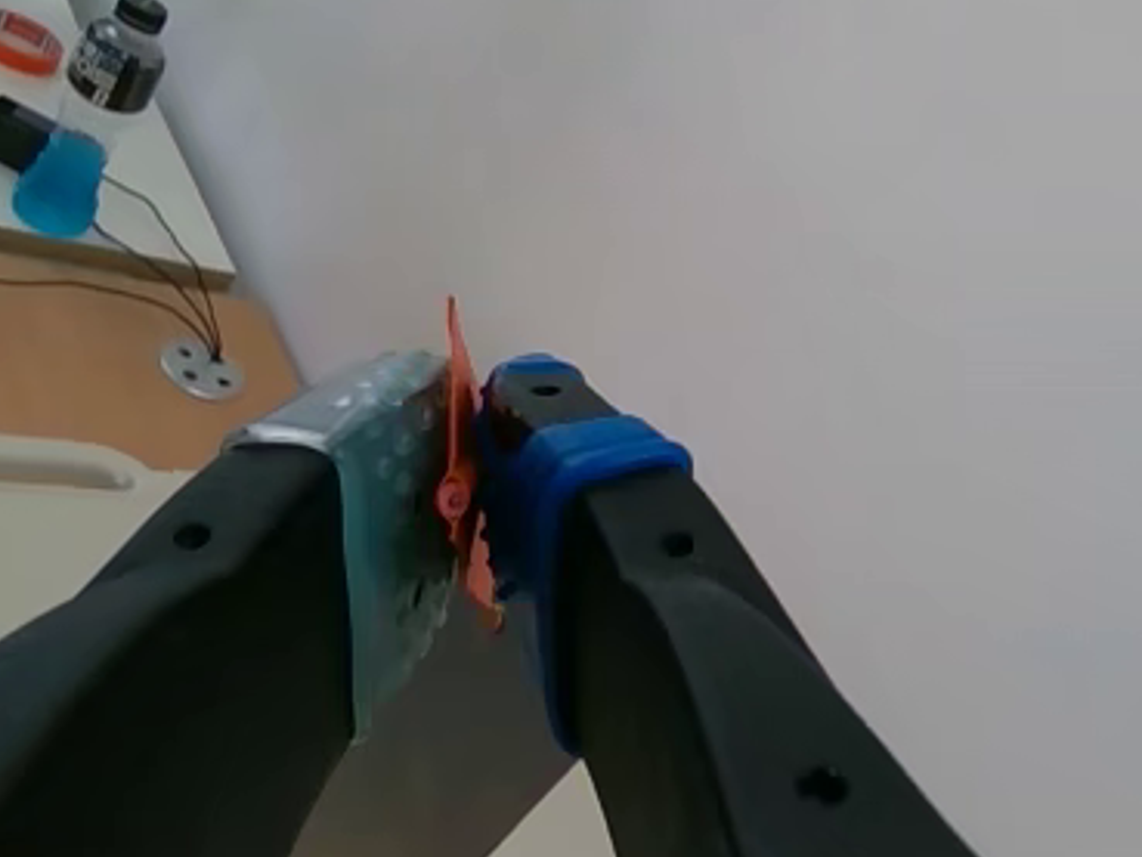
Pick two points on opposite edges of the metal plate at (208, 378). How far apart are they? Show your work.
Real size ~ 7.0 cm
Edge pixels: (166, 350), (236, 395)
Apparent size = sqrt((236 - 166)**2 + (395 - 350)**2) = 83 px
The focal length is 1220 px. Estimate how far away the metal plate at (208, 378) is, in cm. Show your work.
Depth = focal length * real size / apparent size = 1220 * 7.0 / 83 = 102.9 cm
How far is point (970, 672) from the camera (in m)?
0.644
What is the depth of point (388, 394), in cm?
11.7
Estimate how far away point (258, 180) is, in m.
1.199
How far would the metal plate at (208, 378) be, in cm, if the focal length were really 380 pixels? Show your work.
Depth = focal length * real size / apparent size = 380 * 7.0 / 83 = 32.0 cm
